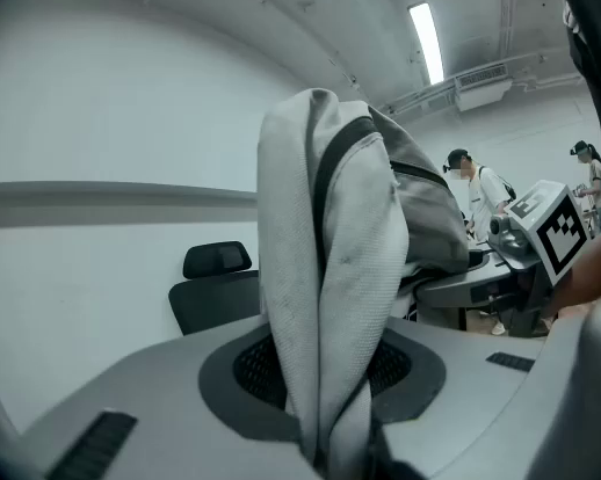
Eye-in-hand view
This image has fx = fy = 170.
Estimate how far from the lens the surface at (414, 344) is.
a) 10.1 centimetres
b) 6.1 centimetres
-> b) 6.1 centimetres
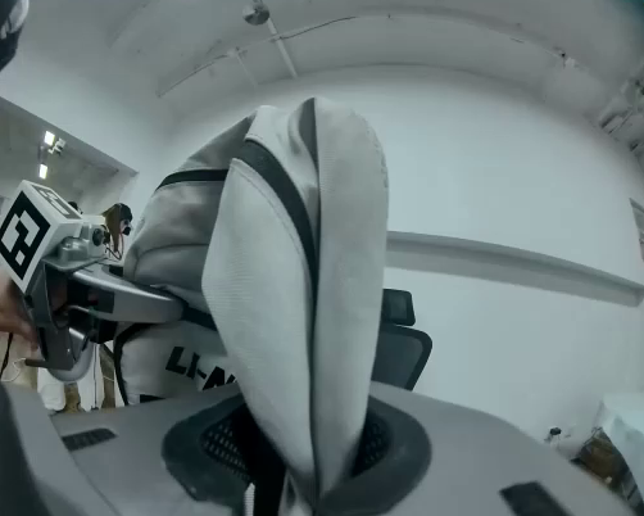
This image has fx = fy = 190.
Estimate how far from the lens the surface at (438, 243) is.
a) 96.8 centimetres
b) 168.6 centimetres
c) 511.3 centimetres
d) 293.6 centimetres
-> a) 96.8 centimetres
